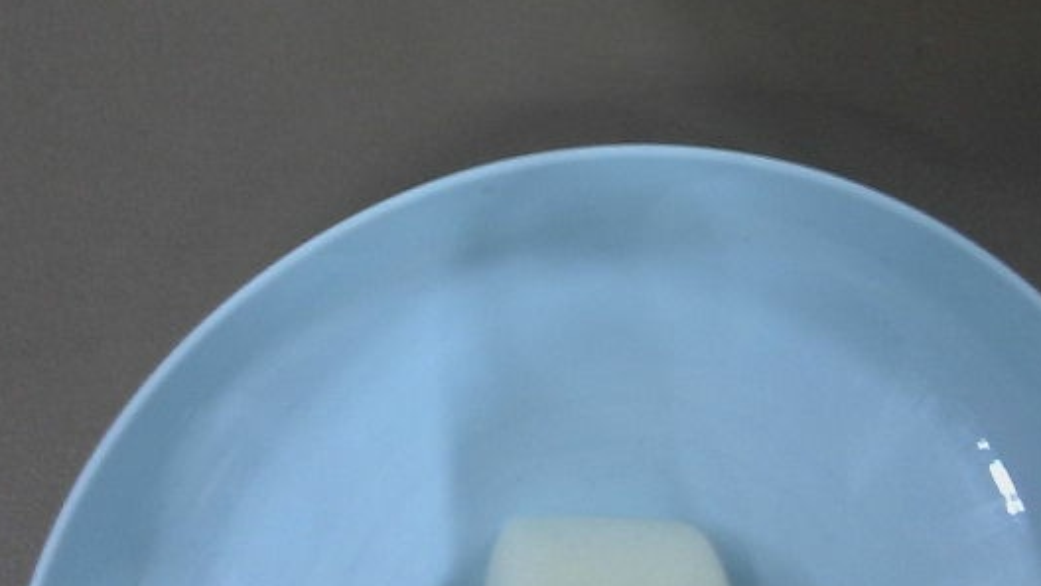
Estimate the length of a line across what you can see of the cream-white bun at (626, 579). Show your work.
Actual span ≈ 3.6 cm
Edge pixels: (485, 579), (726, 579)
Span in the image = 726 - 485 = 241 px
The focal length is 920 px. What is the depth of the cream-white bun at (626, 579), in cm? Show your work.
Depth = focal length * actual span / span in the image = 920 * 3.6 / 241 = 13.7 cm
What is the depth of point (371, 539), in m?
0.148
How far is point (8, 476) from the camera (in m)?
0.150
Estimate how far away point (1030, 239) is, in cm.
16.0
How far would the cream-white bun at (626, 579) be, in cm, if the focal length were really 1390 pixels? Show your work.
Depth = focal length * actual span / span in the image = 1390 * 3.6 / 241 = 20.8 cm
